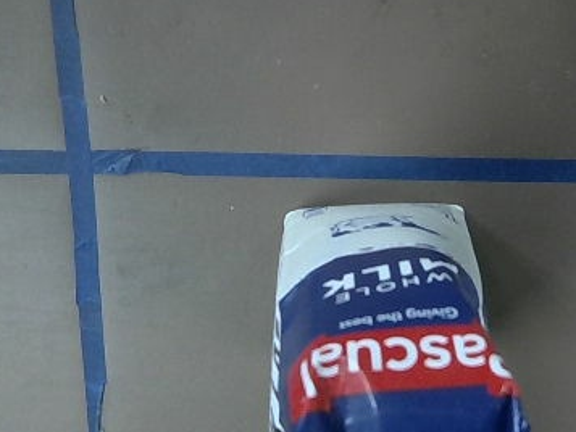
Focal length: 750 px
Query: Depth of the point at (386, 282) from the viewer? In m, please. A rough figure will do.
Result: 0.18 m
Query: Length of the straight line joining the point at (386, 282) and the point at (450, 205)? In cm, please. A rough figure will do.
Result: 14 cm
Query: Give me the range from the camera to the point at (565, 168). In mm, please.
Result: 303 mm
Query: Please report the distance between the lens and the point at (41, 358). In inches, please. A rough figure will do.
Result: 14 in
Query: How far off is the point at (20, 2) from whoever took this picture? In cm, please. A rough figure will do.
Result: 30 cm
